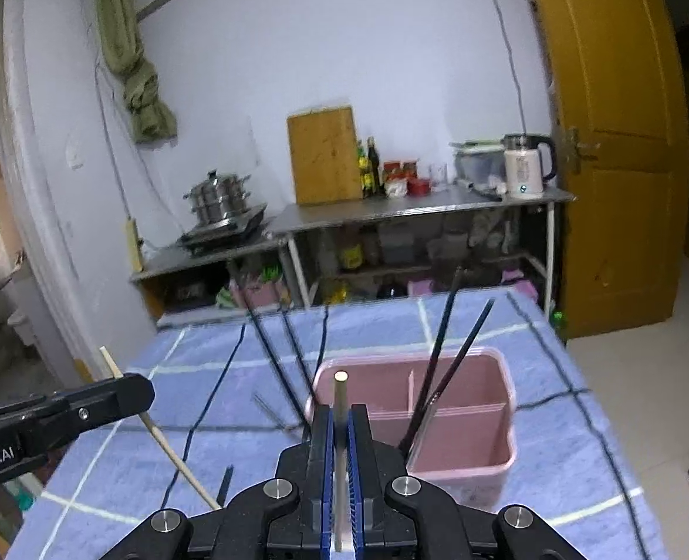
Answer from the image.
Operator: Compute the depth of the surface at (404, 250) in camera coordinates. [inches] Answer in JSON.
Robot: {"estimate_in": 63.6}
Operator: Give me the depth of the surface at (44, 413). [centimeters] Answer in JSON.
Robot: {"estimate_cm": 9.2}
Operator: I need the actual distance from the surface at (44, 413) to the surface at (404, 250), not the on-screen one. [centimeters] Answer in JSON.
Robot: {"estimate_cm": 158.0}
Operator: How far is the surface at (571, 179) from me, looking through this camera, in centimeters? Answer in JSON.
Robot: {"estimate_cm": 120.4}
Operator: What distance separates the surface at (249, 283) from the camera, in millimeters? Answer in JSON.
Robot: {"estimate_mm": 1405}
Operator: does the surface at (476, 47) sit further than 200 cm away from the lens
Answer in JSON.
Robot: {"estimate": false}
